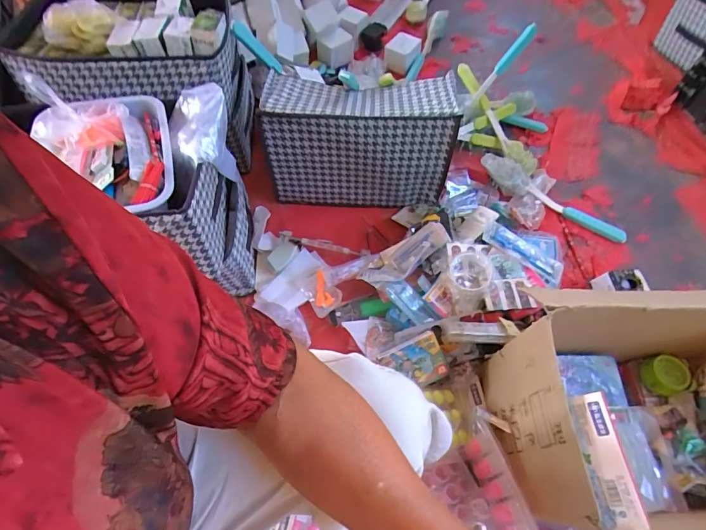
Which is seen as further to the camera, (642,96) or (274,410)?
(642,96)

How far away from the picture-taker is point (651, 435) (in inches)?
25.90

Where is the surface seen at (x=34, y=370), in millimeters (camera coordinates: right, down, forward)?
(-118, 39, 148)

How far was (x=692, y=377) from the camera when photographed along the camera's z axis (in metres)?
0.714

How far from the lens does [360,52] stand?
1.270 metres

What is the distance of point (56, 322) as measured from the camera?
157mm

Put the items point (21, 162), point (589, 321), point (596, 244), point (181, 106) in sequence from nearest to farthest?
point (21, 162)
point (589, 321)
point (181, 106)
point (596, 244)

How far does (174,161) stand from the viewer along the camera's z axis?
2.220 feet

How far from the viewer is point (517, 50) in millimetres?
1114

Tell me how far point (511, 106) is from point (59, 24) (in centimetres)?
106.7

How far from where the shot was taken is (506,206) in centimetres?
93.4

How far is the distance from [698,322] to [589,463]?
30.8 cm

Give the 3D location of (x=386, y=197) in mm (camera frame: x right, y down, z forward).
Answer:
(82, -166, 979)

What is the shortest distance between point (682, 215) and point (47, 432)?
121.2 centimetres

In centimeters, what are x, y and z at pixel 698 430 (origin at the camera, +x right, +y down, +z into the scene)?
(58.1, 27.7, 67.0)

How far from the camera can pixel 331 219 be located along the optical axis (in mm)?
1021

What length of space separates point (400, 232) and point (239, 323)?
0.734 m

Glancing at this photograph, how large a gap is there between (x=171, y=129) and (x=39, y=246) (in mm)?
678

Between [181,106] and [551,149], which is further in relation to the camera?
[551,149]

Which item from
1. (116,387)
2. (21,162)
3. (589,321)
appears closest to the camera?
(21,162)

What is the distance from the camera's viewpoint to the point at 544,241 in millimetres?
897

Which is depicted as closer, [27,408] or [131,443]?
[27,408]

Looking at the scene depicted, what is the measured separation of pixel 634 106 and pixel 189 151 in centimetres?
129.2
